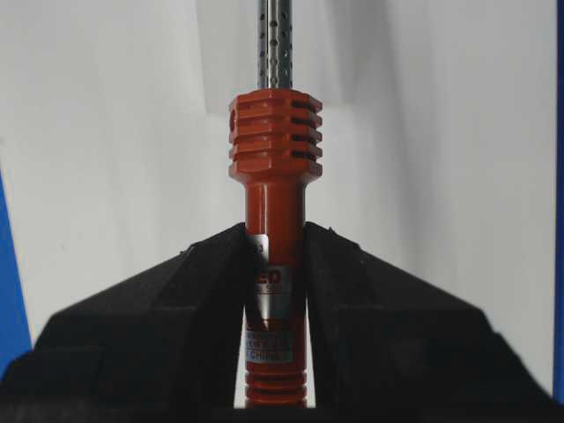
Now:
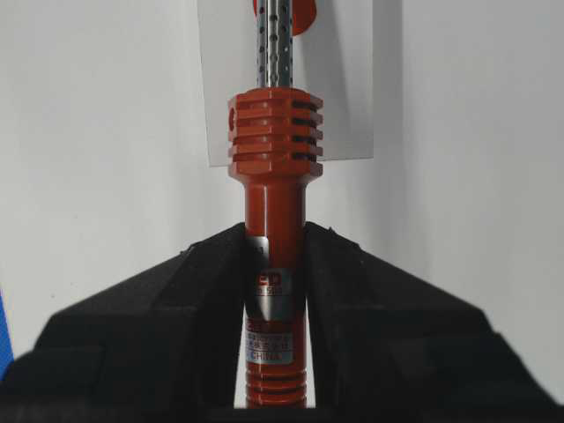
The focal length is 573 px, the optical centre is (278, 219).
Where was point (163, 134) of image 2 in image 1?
[165, 92]
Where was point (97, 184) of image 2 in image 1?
[104, 140]
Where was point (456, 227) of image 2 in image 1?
[435, 176]
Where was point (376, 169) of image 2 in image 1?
[360, 122]
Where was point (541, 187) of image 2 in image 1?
[513, 136]
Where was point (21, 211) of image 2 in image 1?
[35, 167]
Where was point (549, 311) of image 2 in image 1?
[526, 255]
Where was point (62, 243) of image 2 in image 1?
[72, 196]
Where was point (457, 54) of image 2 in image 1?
[430, 14]
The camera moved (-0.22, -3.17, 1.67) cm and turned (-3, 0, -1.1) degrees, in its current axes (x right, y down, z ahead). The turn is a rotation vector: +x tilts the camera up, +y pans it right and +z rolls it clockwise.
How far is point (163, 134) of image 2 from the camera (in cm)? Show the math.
Same point in image 1: (165, 92)
Lens distortion: small
With the camera's turn undone = (165, 92) rotated by (3, 0, 1.1) degrees = (166, 58)
Parallax in y = 58 - 134 = -76 px
Pixels from centre = 58 - 219 = -161 px
Depth = (focal length * move down - pixels from centre * move ahead) / parallax = (573 * (-3.17) - (-161) * 1.67) / (-76) = (-1816.41 - (-268.87)) / (-76) = -1547.54 / (-76) = 20.4 cm
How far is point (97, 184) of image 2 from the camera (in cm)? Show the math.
Same point in image 1: (104, 140)
Lens distortion: small
With the camera's turn undone = (104, 140) rotated by (3, 0, 1.1) degrees = (104, 106)
Parallax in y = 106 - 184 = -78 px
Pixels from centre = 106 - 219 = -113 px
Depth = (focal length * move down - pixels from centre * move ahead) / parallax = (573 * (-3.17) - (-113) * 1.67) / (-78) = (-1816.41 - (-188.71)) / (-78) = -1627.7 / (-78) = 20.9 cm
